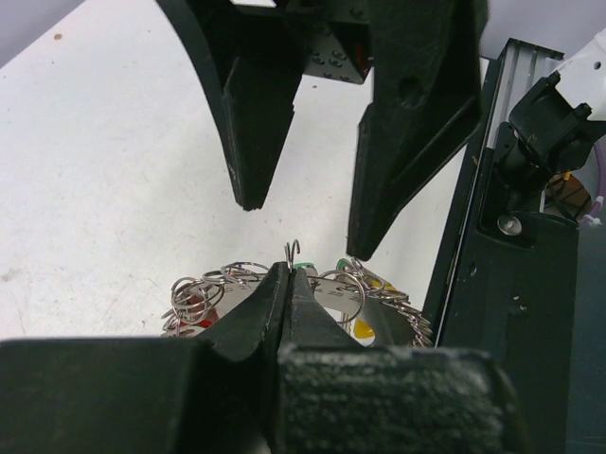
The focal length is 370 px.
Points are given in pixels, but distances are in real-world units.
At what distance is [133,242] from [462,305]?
0.388 metres

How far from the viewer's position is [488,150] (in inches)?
20.92

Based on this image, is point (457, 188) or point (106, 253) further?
point (457, 188)

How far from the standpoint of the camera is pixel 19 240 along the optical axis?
1.425 feet

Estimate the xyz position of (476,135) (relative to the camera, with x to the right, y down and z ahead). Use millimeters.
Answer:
(260, -142, 548)

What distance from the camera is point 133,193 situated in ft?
1.546

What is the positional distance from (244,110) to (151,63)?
0.523 meters

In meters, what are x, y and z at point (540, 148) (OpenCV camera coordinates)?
(0.258, -0.090, 0.397)

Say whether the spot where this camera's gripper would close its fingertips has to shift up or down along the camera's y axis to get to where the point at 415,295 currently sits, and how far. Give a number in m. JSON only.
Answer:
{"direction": "down", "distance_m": 0.056}

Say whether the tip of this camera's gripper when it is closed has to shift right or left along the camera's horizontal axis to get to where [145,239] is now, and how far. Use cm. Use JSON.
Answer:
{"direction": "left", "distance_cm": 18.0}

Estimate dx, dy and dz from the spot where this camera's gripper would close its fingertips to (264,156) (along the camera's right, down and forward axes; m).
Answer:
(-0.012, -0.052, 0.027)

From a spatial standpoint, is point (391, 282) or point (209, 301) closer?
point (209, 301)

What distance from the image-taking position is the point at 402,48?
97mm

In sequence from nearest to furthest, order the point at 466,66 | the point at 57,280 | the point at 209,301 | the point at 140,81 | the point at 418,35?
the point at 418,35
the point at 466,66
the point at 209,301
the point at 57,280
the point at 140,81

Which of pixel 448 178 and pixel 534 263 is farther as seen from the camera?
pixel 448 178

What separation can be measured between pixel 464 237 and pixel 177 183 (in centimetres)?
37.0

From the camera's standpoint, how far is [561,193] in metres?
0.499

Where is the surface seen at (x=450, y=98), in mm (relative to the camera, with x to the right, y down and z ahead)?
(52, -46, 129)

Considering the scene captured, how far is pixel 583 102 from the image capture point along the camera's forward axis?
35.5 centimetres

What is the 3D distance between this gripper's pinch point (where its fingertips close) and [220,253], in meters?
0.301

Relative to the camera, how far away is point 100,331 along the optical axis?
389 millimetres

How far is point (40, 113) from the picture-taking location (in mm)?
527

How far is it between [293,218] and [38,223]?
30.8 cm

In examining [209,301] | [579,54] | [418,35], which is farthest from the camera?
[579,54]

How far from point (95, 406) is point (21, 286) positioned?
18.94 inches

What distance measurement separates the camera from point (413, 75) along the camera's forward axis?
101mm

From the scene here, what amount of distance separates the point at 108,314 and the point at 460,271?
401 mm
